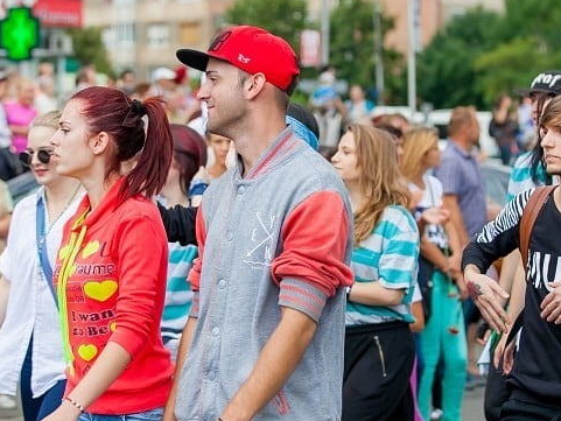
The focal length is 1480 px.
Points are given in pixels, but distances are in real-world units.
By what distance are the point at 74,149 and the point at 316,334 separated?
1.16 m

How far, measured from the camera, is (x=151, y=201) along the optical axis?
16.1 ft

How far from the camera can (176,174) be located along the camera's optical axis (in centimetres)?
660

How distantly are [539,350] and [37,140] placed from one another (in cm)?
239

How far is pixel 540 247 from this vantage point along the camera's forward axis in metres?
5.14

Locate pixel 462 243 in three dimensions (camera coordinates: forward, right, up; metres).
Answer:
(10.50, 1.29, -0.23)

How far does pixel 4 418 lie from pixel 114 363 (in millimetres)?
6771

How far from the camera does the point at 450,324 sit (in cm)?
969

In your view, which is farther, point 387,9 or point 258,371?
point 387,9

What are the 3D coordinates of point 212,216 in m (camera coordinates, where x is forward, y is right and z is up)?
(4.33, -0.20, -0.02)

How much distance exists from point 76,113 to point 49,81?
1681cm

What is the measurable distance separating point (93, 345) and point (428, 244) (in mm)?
4809

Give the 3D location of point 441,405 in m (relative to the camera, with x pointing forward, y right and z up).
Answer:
(10.12, 1.10, -1.33)

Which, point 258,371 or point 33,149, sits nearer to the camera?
point 258,371

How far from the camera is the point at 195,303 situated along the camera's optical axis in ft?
14.4

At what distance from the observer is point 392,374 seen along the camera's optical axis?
641cm

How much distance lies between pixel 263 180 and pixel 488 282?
1096mm

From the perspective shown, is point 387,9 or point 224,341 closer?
point 224,341

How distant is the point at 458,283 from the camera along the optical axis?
32.3 feet

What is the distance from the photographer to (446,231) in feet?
34.0

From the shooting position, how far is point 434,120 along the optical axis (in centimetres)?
4904

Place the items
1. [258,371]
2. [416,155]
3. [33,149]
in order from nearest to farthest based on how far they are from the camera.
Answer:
[258,371] < [33,149] < [416,155]

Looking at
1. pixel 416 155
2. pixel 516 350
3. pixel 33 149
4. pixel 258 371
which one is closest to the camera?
pixel 258 371
